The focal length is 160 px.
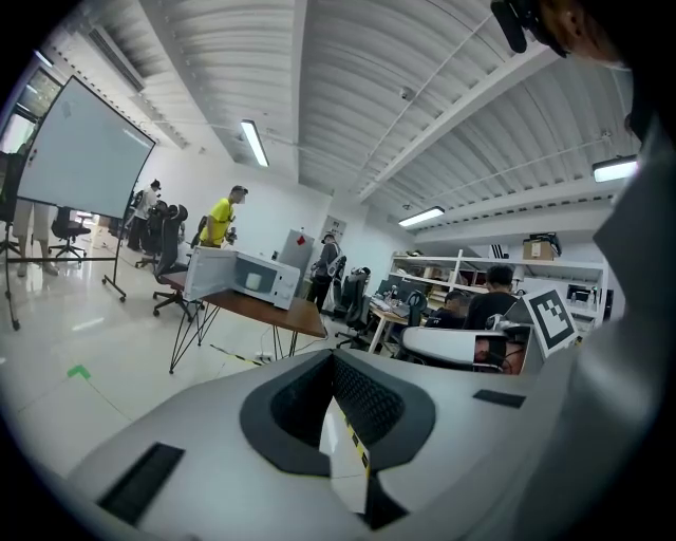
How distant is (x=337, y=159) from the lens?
8.190 ft

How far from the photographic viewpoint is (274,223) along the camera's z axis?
135.01 inches

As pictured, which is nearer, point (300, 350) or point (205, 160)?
point (300, 350)

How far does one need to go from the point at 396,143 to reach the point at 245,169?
3.38 m

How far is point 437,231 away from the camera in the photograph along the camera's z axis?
11.847ft

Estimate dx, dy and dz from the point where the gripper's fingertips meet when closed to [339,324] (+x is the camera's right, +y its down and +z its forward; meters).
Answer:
(0.047, 1.151, 3.175)

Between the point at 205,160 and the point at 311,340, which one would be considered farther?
the point at 205,160

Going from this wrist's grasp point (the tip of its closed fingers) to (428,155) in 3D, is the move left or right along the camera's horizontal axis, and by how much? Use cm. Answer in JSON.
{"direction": "right", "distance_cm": 125.0}

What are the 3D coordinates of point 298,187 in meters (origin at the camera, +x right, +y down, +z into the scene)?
(-0.922, -1.940, 3.517)

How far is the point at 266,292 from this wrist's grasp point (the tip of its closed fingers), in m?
1.06

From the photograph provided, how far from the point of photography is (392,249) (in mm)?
4150

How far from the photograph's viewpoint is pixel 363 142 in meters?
1.94

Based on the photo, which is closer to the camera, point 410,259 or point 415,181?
point 415,181

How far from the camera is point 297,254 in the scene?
305.0 centimetres

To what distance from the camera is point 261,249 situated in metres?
3.40

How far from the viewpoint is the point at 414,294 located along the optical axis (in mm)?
1515

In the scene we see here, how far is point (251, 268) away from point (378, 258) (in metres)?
3.46

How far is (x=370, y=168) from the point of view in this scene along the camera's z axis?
2.52 m

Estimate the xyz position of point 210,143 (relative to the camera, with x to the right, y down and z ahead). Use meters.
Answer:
(-2.884, -2.872, 2.488)

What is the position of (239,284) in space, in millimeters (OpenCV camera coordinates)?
(-634, 106, 939)

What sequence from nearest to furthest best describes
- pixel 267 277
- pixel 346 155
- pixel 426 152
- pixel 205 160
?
pixel 267 277
pixel 426 152
pixel 346 155
pixel 205 160

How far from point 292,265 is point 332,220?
1385 millimetres

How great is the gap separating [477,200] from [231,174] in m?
5.14

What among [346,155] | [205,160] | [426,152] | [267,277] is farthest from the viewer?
[205,160]

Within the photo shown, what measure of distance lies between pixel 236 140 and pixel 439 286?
4923 mm

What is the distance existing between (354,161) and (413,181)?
1.09m

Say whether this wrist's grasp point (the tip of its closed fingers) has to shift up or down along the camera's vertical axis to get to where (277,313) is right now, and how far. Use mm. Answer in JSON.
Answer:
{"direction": "down", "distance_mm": 211}
